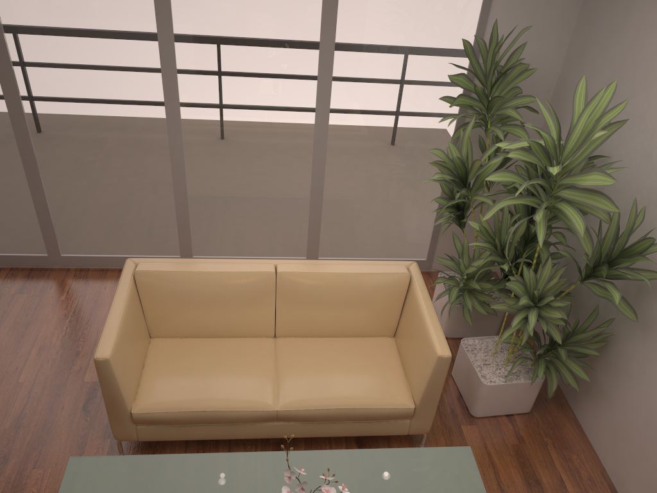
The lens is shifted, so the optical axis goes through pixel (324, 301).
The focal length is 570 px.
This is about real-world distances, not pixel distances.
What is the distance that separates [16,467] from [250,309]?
5.06 feet

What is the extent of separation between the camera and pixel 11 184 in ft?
13.4

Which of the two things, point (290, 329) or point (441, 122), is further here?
point (441, 122)

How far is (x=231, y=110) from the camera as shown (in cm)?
387

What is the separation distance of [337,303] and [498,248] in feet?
3.18

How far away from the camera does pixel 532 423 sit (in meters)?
3.63

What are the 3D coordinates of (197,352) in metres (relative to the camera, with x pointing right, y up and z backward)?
(-0.74, -0.30, -3.32)

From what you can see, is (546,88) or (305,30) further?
(546,88)

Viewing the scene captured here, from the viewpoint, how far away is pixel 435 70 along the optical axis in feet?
12.5

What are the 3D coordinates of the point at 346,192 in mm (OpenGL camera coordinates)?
(172, 838, -4343)

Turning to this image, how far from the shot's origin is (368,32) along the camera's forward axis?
3.64 m

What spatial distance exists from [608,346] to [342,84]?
2.38 metres

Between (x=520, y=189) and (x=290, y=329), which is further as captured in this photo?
(x=290, y=329)

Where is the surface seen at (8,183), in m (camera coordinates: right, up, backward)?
(-2.27, 0.84, -4.07)

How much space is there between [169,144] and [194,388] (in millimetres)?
1848

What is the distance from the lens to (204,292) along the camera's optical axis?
3.27m

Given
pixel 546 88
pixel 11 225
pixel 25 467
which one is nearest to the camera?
pixel 25 467

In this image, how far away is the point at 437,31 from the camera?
3.67 metres

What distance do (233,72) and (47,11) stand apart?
1.14 m

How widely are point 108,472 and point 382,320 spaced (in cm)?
176

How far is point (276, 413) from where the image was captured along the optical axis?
306 centimetres

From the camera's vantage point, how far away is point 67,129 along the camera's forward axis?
3.86m

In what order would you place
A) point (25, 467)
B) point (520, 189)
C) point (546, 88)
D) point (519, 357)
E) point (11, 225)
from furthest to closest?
point (11, 225), point (546, 88), point (519, 357), point (25, 467), point (520, 189)
